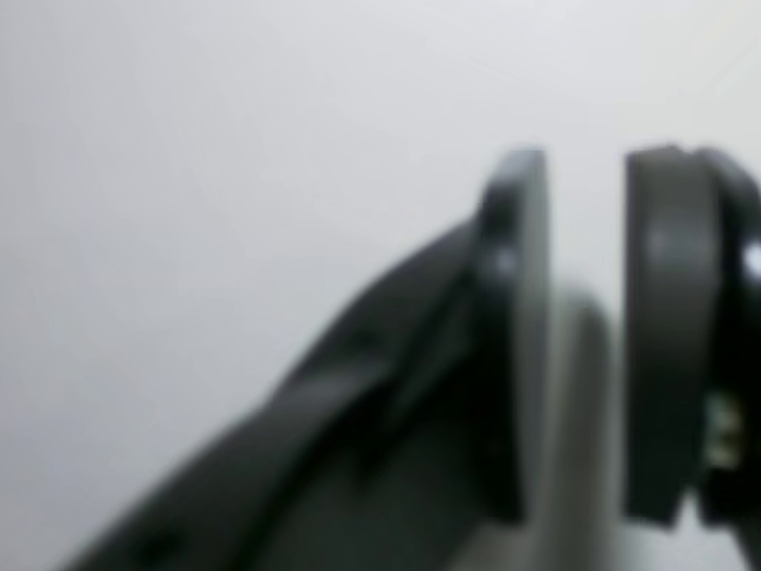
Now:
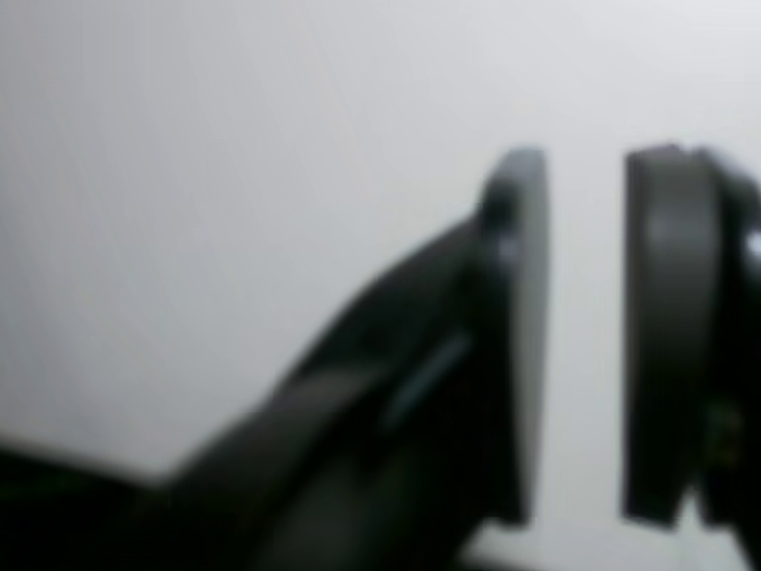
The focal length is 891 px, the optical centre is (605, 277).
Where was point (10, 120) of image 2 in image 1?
out of view
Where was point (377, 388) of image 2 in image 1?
on the gripper
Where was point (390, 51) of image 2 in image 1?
out of view
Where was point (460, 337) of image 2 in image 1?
on the gripper
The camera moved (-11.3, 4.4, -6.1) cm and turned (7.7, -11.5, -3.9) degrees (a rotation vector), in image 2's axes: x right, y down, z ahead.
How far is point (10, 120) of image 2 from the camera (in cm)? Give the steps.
In image 1: out of view, so can't triangulate
Estimated depth ≈ 19.1 cm
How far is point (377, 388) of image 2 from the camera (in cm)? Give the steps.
In image 1: it moves with the camera, so can't triangulate
Estimated depth ≈ 7.9 cm
